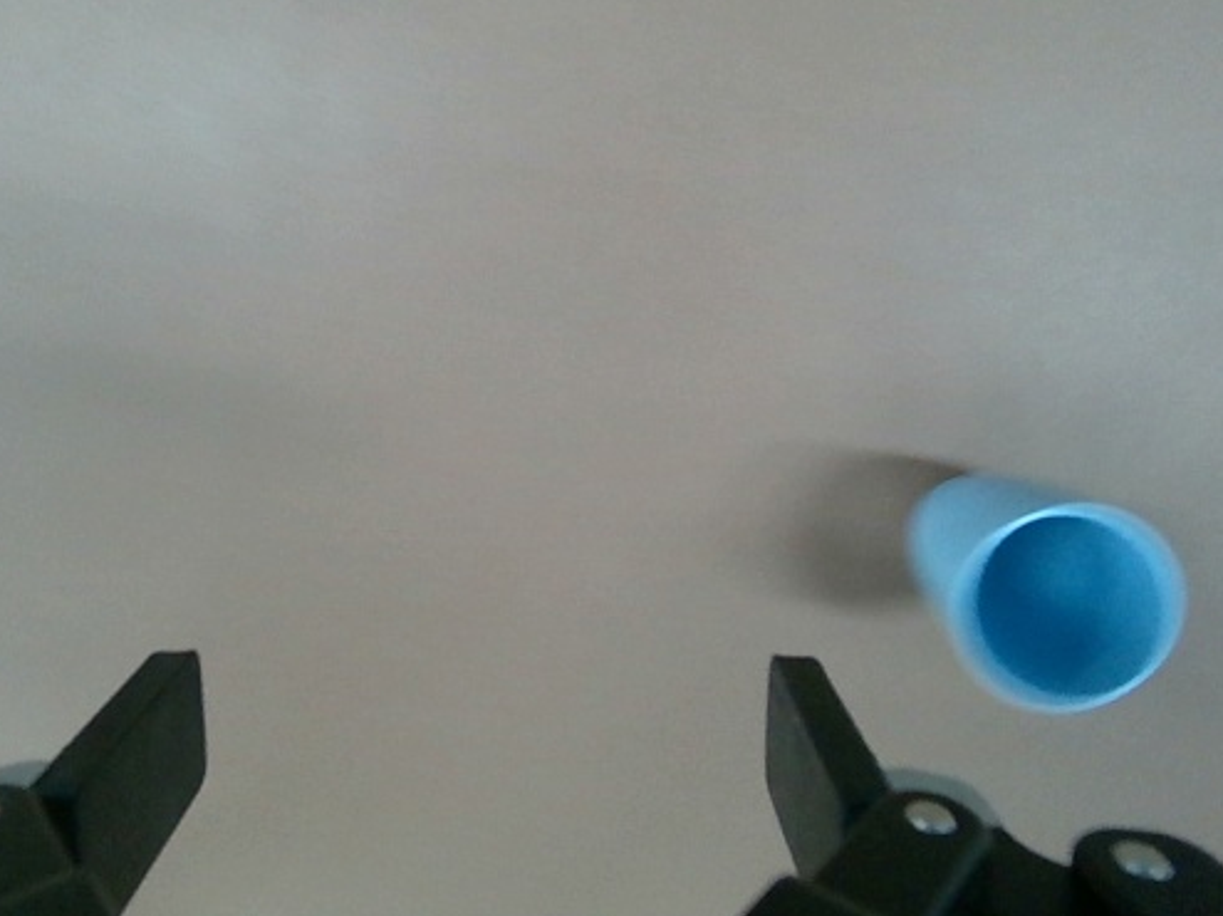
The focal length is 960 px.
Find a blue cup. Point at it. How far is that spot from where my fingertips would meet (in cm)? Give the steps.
Where the fingertips would meet: at (484, 712), depth: about 16.4 cm
Blue cup: at (1058, 592), depth: about 40.0 cm
Forward = object depth - fingertip depth = 40.0 - 16.4 = 23.6 cm
Right of the fingertips: about 22.6 cm
Down from the fingertips: about 4.0 cm
Total distance = sqrt(forward^2 + right^2 + down^2) = sqrt(23.6^2 + 22.6^2 + 4.0^2) = 32.9 cm
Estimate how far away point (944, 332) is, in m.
0.435
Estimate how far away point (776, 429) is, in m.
0.447
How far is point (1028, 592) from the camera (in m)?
0.409
